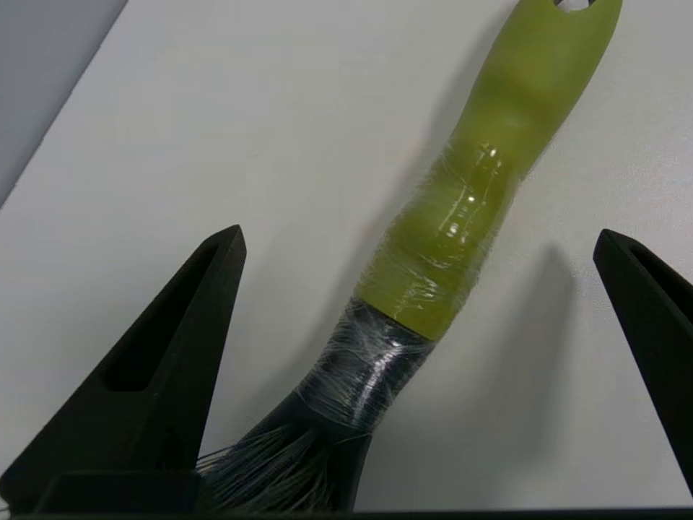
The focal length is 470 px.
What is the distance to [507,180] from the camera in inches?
4.94

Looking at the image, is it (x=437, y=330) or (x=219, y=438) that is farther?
(x=219, y=438)

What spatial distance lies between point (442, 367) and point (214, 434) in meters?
0.082

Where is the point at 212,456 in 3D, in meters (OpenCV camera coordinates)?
(-0.045, 0.067, 0.162)

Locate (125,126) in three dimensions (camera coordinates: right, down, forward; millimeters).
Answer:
(-81, -49, 181)

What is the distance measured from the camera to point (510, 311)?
14.4 cm

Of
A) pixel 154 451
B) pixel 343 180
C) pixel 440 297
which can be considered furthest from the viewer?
pixel 343 180

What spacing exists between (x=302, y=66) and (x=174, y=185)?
0.063 metres

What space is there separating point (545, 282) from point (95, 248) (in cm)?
15.9

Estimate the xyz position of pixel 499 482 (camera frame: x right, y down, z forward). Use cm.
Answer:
(4.8, 7.0, 14.1)

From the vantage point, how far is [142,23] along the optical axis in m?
0.182

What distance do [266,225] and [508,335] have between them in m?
0.089

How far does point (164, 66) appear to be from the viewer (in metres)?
0.179

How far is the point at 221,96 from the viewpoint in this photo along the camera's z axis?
6.79 inches

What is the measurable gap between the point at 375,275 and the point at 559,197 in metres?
0.067

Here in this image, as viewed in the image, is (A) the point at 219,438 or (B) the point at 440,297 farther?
(A) the point at 219,438

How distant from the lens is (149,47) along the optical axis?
0.594ft

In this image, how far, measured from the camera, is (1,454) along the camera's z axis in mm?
182

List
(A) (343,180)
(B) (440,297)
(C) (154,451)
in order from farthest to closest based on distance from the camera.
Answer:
(A) (343,180)
(B) (440,297)
(C) (154,451)

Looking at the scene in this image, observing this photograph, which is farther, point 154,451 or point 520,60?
point 520,60

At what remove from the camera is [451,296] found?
0.403 feet

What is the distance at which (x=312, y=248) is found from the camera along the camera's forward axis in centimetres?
16.1
